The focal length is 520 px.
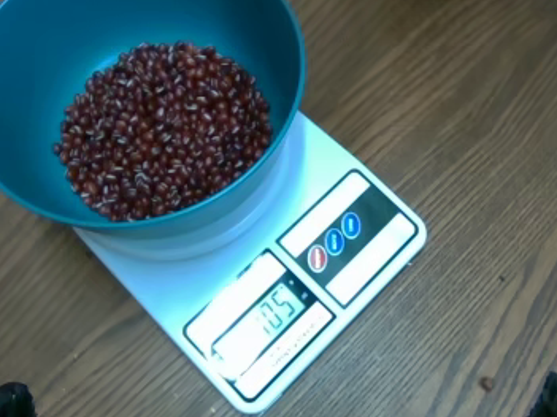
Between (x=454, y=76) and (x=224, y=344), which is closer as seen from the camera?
(x=224, y=344)

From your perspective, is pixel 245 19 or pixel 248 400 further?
pixel 245 19

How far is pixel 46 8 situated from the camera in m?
0.287

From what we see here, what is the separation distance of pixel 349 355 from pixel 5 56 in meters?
0.248

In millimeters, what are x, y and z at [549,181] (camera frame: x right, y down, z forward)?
(176, -17, 329)

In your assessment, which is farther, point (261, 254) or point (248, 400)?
point (261, 254)

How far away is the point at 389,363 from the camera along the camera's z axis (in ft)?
0.946

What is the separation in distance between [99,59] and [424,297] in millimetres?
244

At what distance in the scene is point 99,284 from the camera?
1.038ft

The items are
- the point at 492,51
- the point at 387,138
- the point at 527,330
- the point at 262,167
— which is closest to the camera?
the point at 262,167

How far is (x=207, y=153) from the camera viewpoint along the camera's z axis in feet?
0.945

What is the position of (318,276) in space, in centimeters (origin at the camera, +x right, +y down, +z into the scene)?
(2.3, 3.9, 29.4)

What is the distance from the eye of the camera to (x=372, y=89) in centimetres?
36.3

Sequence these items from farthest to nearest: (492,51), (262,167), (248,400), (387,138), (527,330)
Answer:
1. (492,51)
2. (387,138)
3. (527,330)
4. (248,400)
5. (262,167)

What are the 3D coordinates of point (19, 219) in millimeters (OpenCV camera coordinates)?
(-167, 8, 337)

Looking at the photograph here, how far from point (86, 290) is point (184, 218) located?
12.4 centimetres

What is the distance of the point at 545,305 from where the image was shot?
29.7cm

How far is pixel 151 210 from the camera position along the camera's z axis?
0.279 m

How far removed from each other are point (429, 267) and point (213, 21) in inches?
7.75

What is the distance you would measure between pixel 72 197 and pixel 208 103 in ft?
0.304

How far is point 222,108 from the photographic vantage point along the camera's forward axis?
0.983ft

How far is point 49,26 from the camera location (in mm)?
294

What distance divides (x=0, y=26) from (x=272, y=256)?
0.187m
